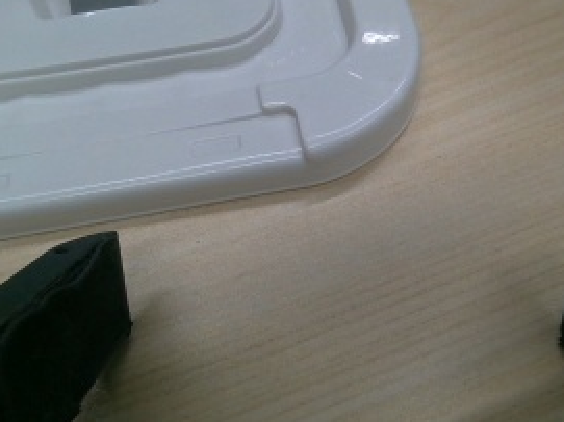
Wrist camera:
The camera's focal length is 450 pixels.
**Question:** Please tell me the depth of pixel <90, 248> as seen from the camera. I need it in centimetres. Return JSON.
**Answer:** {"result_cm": 7.9}

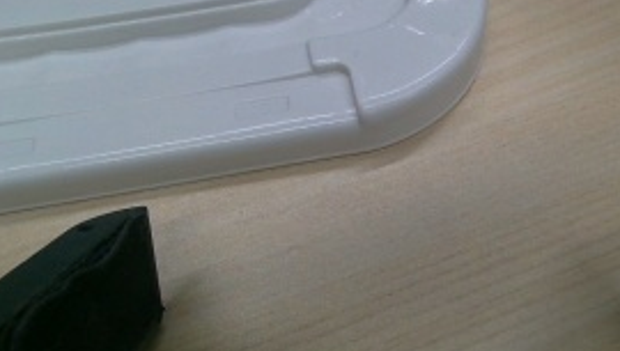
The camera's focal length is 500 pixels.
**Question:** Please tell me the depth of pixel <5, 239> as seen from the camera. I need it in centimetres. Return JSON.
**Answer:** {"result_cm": 11.3}

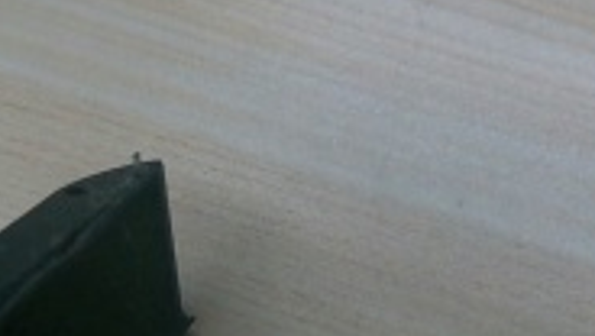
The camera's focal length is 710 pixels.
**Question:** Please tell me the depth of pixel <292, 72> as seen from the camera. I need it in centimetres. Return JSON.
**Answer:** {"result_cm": 11.7}

